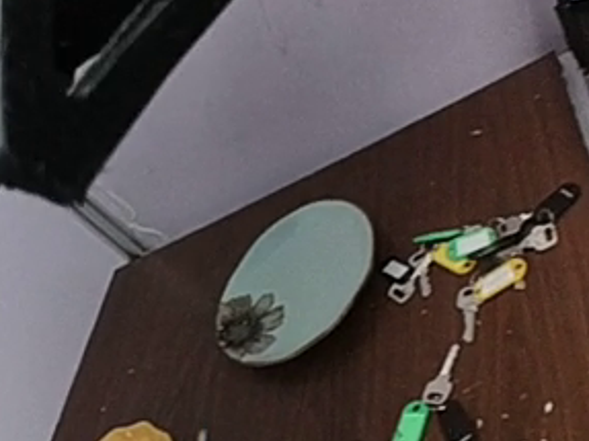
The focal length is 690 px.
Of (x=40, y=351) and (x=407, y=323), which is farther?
(x=40, y=351)

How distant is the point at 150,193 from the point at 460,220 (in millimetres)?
519

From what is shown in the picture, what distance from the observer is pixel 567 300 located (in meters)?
0.491

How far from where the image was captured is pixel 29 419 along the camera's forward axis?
821 millimetres

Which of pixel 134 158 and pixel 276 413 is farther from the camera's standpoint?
pixel 134 158

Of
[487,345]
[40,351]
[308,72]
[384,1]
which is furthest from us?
[40,351]

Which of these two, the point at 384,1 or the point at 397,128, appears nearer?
the point at 384,1

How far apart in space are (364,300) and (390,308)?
0.038 m

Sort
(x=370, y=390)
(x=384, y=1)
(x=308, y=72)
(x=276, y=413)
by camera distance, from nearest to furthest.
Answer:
(x=370, y=390)
(x=276, y=413)
(x=384, y=1)
(x=308, y=72)

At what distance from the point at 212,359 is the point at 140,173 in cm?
34.9

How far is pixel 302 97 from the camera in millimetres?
823

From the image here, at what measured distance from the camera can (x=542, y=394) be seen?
455 mm

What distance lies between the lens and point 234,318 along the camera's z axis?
28.36 inches

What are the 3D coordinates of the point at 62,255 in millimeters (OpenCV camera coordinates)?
(-337, 53, 966)

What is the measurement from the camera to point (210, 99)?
0.849 metres

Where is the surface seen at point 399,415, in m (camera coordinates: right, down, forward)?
(0.084, 0.152, 0.525)

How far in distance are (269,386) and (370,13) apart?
0.403 m

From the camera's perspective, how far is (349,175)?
79.2cm

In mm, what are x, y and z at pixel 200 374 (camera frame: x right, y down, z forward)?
(-99, 166, 727)

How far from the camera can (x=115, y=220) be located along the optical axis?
1026mm

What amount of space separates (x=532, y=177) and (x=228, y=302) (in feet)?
1.132

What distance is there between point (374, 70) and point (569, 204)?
12.29 inches

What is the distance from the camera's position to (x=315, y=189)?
82.0 cm
